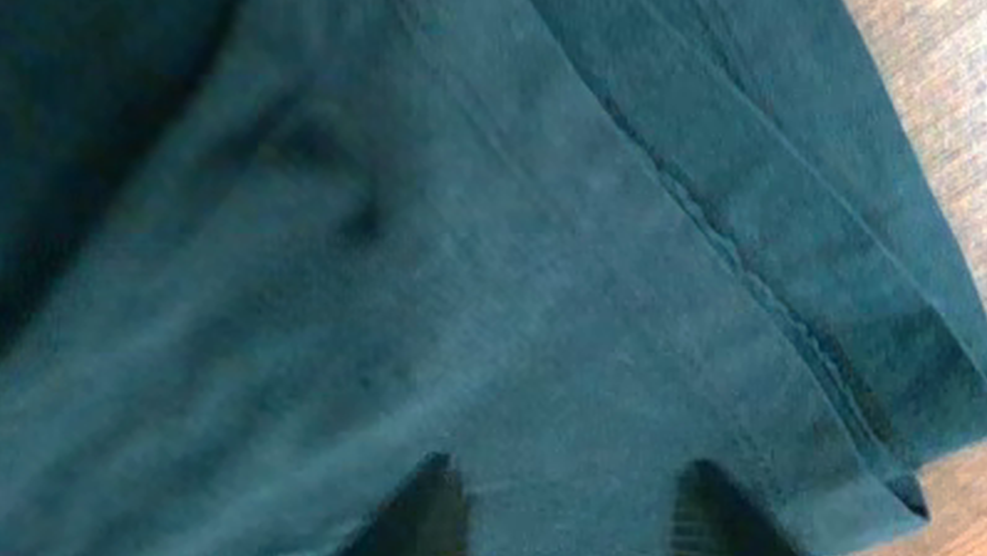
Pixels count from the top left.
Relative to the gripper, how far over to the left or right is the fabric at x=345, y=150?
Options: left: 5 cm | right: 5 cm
left: 5 cm
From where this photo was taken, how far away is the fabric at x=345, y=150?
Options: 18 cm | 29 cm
18 cm
